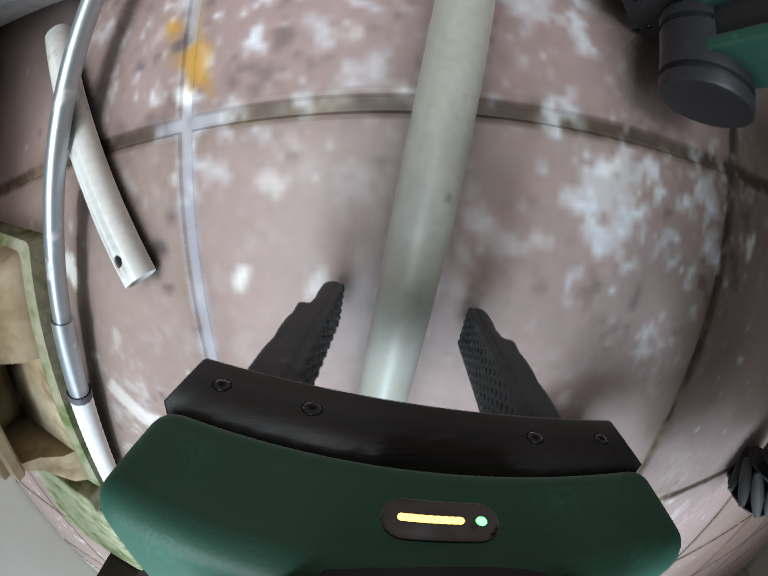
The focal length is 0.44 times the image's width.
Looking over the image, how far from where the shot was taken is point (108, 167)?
0.173 m

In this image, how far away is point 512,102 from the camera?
0.532ft

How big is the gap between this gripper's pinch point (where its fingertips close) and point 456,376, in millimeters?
68

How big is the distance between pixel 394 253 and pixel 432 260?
0.019 metres

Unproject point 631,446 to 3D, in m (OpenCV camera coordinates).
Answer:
(0.242, 0.155, 0.240)

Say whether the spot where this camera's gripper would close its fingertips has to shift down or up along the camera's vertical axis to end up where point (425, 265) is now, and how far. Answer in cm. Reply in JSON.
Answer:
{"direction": "up", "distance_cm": 2.6}

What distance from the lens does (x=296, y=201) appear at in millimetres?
186

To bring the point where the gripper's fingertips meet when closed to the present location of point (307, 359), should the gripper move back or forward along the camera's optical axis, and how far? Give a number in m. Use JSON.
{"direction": "back", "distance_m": 0.080}

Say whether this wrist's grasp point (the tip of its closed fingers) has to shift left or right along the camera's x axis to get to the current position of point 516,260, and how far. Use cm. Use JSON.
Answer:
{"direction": "right", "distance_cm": 6.9}

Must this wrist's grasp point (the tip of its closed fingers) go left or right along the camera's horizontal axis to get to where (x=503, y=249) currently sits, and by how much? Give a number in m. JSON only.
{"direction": "right", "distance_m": 0.060}

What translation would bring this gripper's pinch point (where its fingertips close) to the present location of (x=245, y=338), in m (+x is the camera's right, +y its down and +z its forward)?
(-0.106, 0.020, 0.032)

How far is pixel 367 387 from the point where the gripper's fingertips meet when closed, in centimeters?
4.8

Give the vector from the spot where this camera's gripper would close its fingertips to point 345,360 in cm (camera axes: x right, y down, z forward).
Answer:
(-3.6, 3.3, 3.3)

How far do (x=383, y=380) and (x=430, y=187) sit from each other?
10.6 cm

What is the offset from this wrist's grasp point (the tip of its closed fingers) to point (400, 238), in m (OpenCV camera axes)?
(-0.003, -0.039, -0.024)

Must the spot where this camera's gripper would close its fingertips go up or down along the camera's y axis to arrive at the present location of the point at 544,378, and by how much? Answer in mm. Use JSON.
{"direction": "down", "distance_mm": 50}

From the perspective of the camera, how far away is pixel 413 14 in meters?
0.147

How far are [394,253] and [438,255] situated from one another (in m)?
0.022

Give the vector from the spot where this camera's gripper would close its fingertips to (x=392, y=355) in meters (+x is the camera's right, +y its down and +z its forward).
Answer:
(-0.006, 0.021, -0.007)

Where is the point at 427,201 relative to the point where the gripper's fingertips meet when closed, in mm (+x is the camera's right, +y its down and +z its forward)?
(10, -55, -33)
